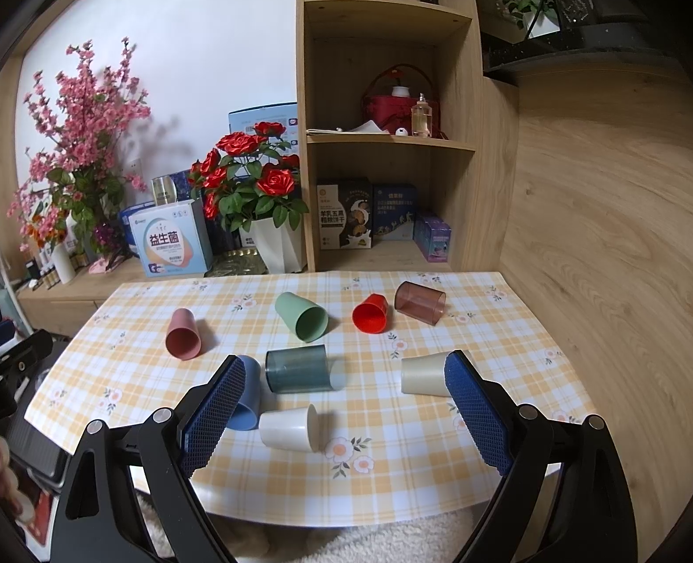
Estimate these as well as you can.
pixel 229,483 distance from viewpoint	25.4 centimetres.
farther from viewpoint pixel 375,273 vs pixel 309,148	Pixel 375,273.
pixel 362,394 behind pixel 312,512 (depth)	16.2 centimetres.
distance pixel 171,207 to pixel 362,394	74.6 centimetres.
